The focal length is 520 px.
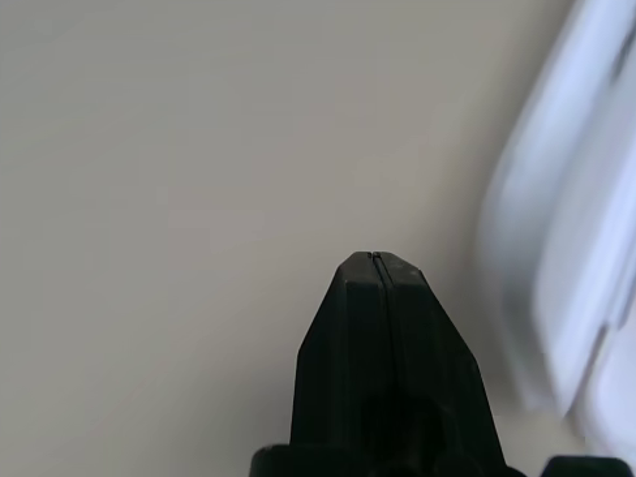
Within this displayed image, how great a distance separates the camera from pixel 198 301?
17.8 centimetres

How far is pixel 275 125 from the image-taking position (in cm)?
20.5

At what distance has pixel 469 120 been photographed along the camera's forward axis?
18.4 cm

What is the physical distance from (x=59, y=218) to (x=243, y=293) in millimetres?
94

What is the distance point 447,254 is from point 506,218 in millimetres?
21

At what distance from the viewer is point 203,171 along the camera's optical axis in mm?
204

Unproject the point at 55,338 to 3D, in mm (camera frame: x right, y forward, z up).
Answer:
(-95, 188, -36)

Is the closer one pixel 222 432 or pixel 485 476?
pixel 485 476

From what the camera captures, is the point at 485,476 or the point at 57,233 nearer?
the point at 485,476

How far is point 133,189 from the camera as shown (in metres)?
0.210

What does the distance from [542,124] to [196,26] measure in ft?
0.548

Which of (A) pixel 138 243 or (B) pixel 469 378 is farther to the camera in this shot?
(A) pixel 138 243

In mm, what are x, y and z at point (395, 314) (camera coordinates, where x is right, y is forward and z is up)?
(13, 87, -13)

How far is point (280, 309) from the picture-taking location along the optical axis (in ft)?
0.555

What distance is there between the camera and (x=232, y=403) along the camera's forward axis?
159 millimetres

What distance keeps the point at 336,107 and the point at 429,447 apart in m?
0.154

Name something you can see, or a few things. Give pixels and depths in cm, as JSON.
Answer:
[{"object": "lid", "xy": [596, 184], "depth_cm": 13.9}]

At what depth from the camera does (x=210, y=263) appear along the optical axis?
7.25 inches
